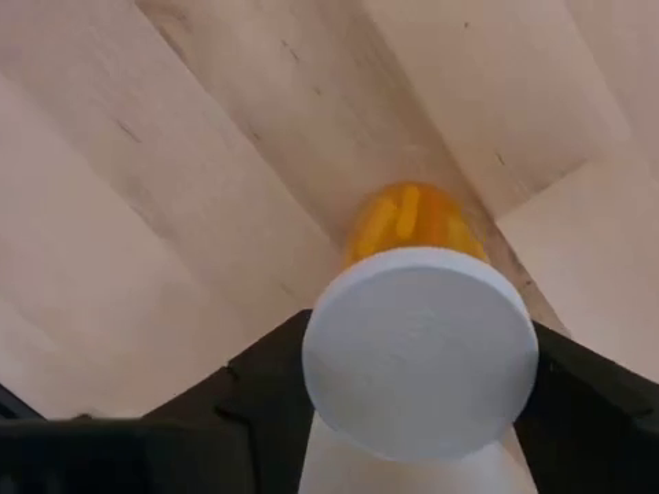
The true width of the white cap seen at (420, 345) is 4.1 centimeters.
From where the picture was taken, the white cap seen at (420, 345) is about 7.8 centimeters away.
